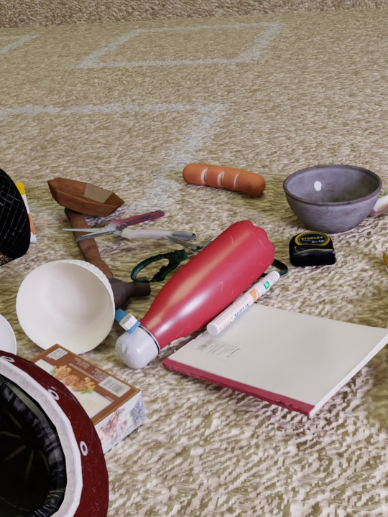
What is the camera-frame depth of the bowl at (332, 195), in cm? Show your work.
Edges: (282, 186), (382, 186)
Actual span across the view ≈ 15.0 cm
Apparent span = 382 − 282 = 100 px
Focal length ≈ 660 px
Distance from the camera = focal length × actual span / apparent span = 660 × 15.0 / 100 = 99.0 cm
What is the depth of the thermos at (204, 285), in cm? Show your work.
Edges: (121, 360), (266, 232)
Actual span across the view ≈ 23.2 cm
Apparent span = √((266 − 121)² + (360 − 232)²) = 193 px
Distance from the camera = focal length × actual span / apparent span = 660 × 23.2 / 193 = 79.3 cm
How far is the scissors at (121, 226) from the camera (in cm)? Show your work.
Edges: (75, 238), (196, 237)
Actual span across the view ≈ 18.3 cm
Apparent span = √((196 − 75)² + (238 − 237)²) = 121 px
Distance from the camera = focal length × actual span / apparent span = 660 × 18.3 / 121 = 99.8 cm
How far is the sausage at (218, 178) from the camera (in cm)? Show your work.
Edges: (182, 170), (265, 187)
Actual span across the view ≈ 14.7 cm
Apparent span = √((265 − 182)² + (187 − 170)²) = 85 px
Distance from the camera = focal length × actual span / apparent span = 660 × 14.7 / 85 = 114.1 cm
